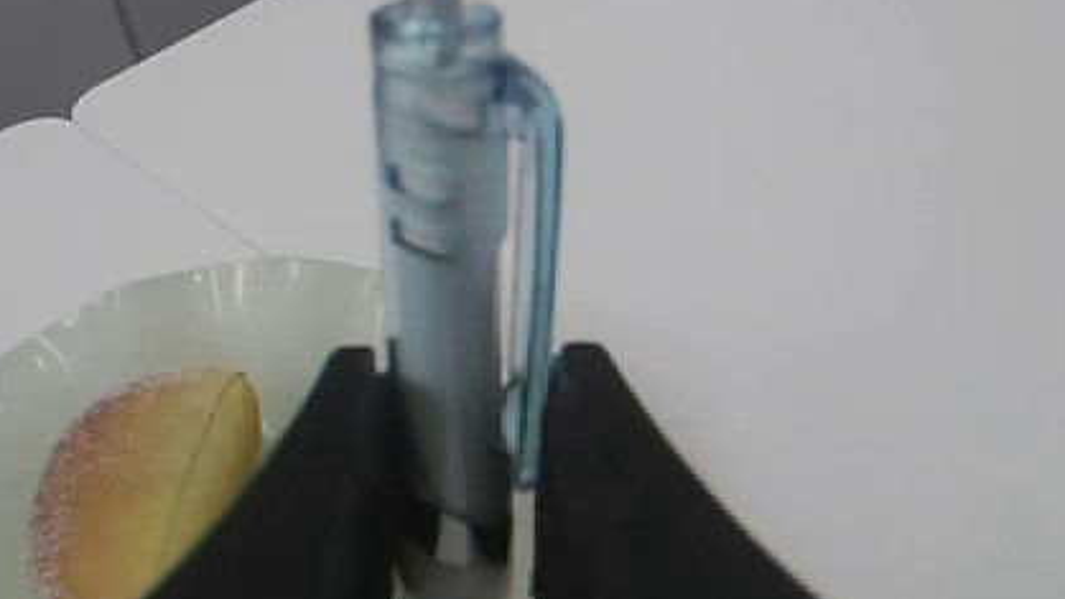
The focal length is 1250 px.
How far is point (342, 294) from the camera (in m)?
0.482
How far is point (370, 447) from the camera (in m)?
0.096
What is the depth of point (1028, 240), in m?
0.511
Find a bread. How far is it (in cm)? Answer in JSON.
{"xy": [146, 490], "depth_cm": 39.7}
